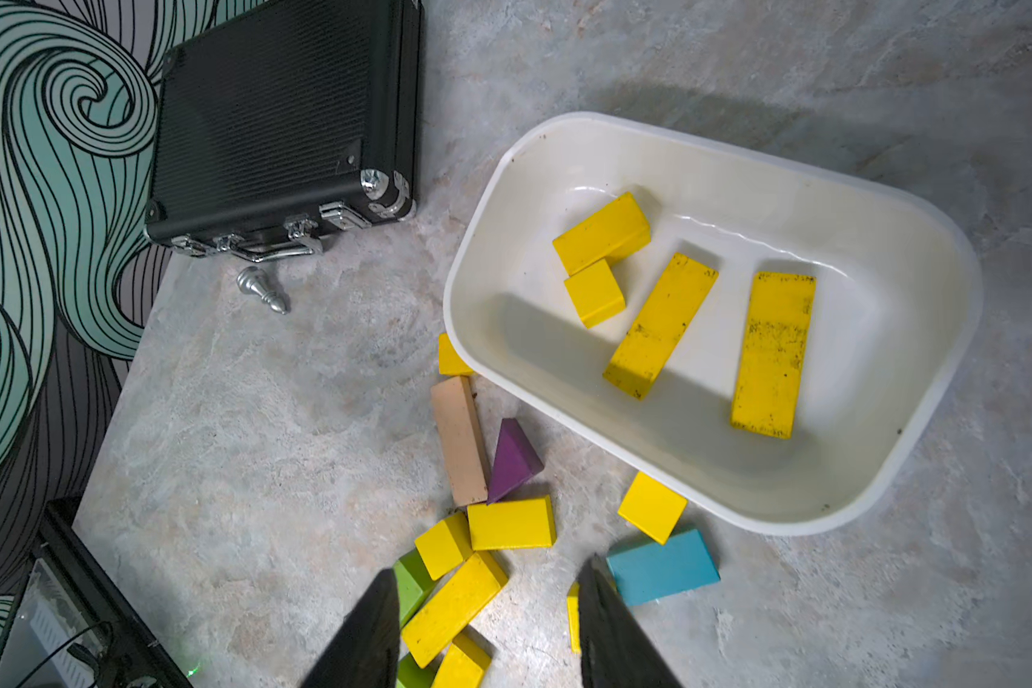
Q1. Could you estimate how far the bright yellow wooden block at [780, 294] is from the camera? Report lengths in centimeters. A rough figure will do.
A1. 24

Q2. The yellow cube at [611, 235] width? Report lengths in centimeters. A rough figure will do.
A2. 3

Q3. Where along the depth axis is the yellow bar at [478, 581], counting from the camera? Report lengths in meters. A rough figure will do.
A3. 0.29

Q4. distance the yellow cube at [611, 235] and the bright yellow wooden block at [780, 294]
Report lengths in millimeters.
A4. 104

